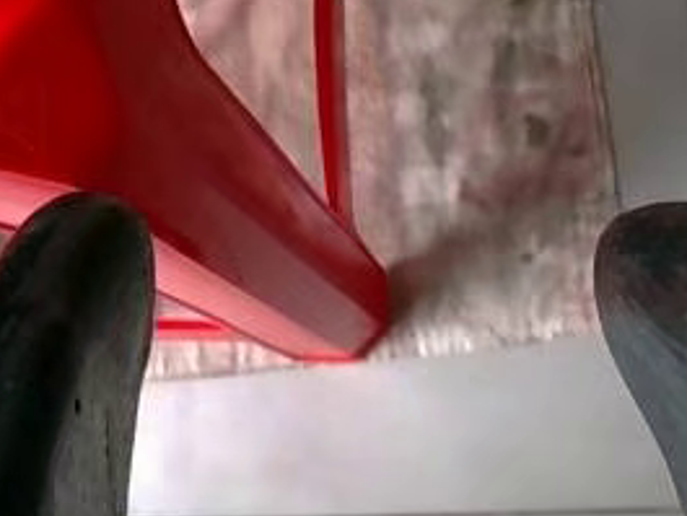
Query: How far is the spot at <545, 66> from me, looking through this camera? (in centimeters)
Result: approx. 67.7 cm
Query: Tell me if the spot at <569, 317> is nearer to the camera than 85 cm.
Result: yes
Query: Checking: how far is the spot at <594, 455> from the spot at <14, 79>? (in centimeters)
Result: approx. 48.9 cm
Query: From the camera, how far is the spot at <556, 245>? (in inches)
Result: approx. 26.3 in
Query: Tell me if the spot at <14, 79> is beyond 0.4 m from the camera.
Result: no
